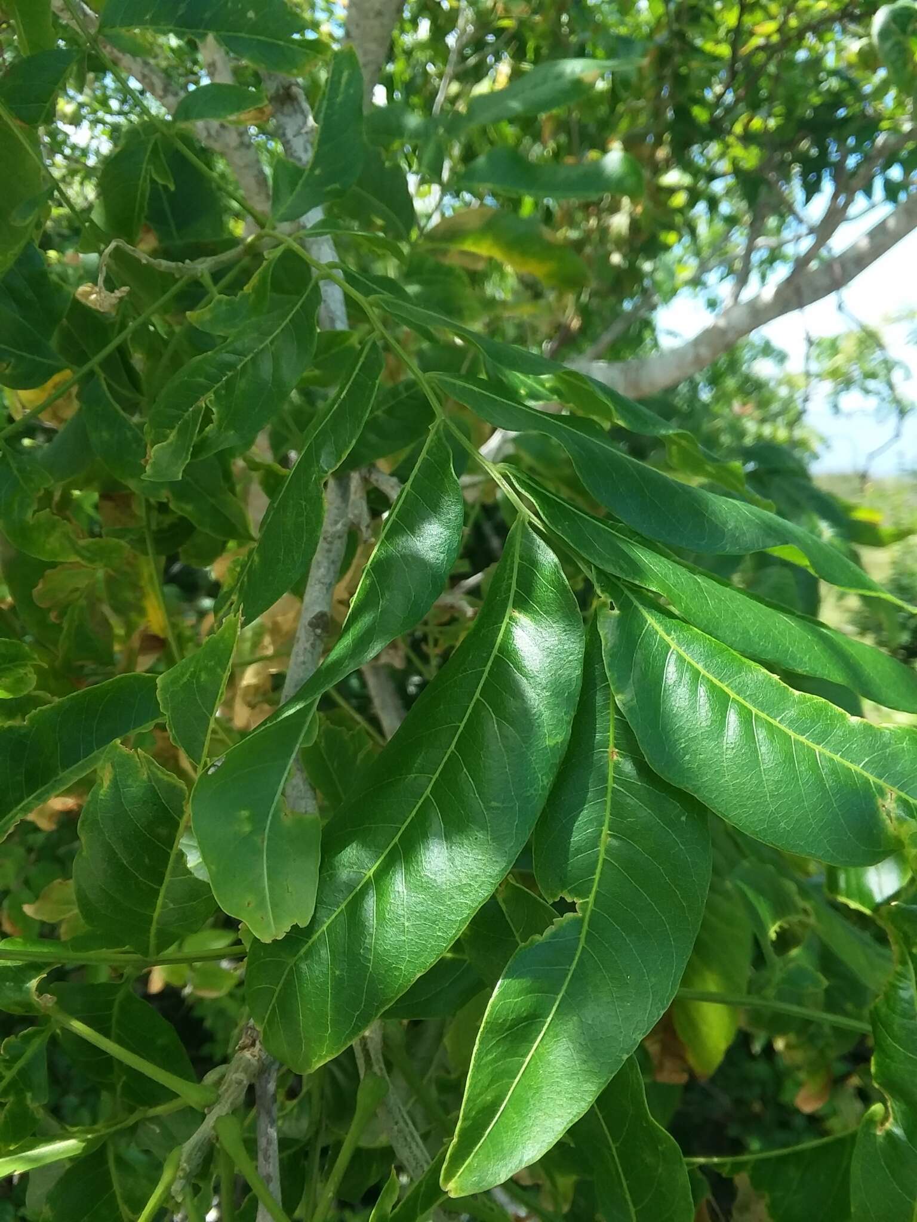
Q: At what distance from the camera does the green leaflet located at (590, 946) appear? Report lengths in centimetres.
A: 20.4 centimetres.
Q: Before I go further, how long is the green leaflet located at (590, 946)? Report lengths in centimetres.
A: 10.1 centimetres.
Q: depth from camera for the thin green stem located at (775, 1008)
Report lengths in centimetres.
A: 28.5 centimetres.
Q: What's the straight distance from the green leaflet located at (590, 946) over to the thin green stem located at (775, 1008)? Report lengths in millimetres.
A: 106 millimetres.
